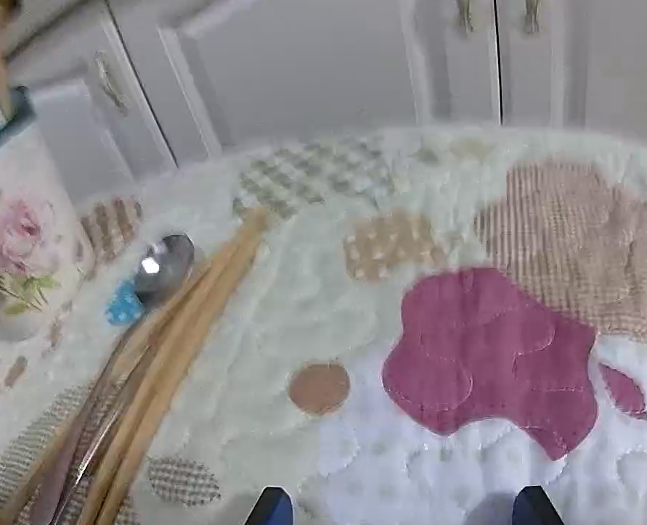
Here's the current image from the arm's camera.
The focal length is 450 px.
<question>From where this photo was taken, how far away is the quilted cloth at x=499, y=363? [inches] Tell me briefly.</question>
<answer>Roughly 5.5 inches from the viewpoint.</answer>
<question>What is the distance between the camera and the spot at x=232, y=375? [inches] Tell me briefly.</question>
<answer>Roughly 6.7 inches.</answer>
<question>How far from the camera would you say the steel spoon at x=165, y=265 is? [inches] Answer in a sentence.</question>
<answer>The depth is 8.6 inches.</answer>
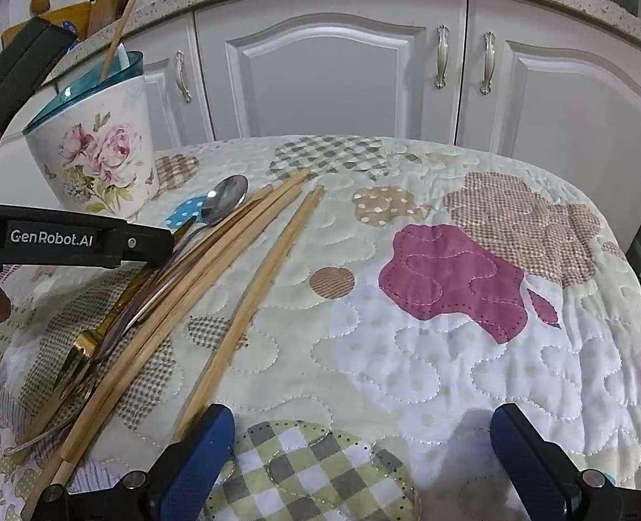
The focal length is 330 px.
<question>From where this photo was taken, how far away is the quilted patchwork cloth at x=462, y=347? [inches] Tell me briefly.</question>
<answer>Roughly 4.8 inches from the viewpoint.</answer>
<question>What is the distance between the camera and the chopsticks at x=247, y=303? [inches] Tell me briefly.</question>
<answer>Roughly 6.0 inches.</answer>
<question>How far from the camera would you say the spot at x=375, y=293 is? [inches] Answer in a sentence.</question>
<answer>The depth is 6.0 inches.</answer>
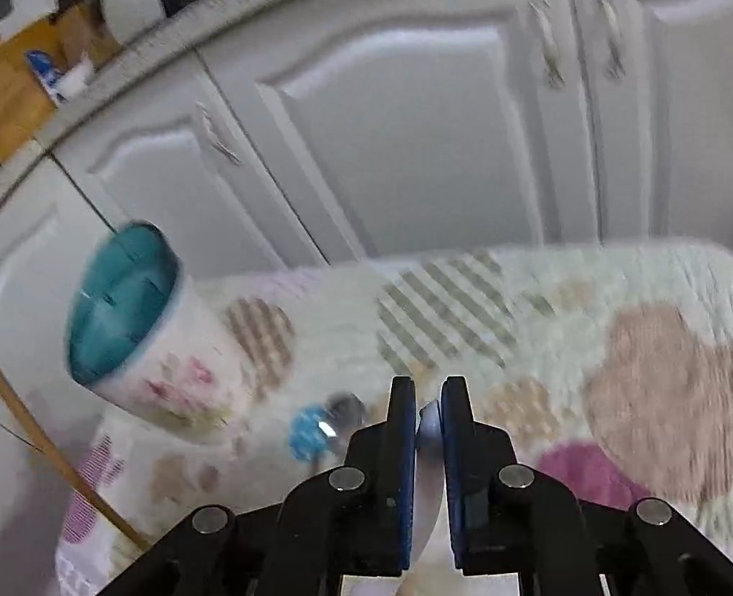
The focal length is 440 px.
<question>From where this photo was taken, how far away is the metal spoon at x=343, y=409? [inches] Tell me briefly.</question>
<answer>Roughly 11.1 inches from the viewpoint.</answer>
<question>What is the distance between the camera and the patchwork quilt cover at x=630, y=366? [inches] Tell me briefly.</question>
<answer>Roughly 9.0 inches.</answer>
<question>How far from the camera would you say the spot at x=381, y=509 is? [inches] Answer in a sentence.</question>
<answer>The depth is 2.9 inches.</answer>
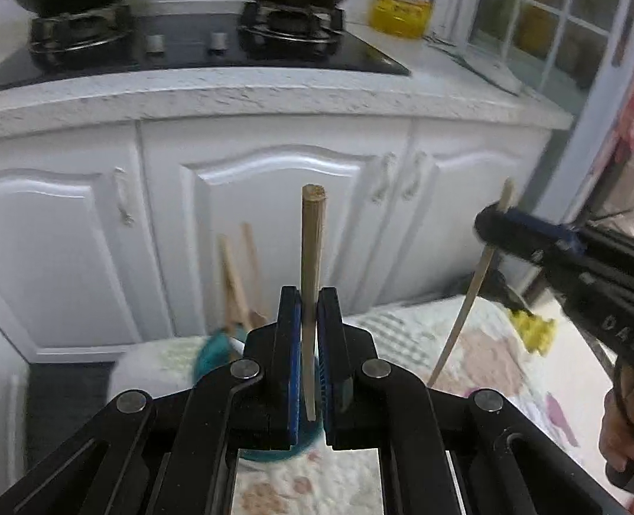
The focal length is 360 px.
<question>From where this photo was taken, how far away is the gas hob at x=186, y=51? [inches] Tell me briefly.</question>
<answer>Roughly 18.9 inches from the viewpoint.</answer>
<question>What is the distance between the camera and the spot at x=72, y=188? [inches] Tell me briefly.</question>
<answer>Roughly 18.1 inches.</answer>
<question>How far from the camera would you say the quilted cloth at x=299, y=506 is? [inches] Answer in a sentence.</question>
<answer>The depth is 12.9 inches.</answer>
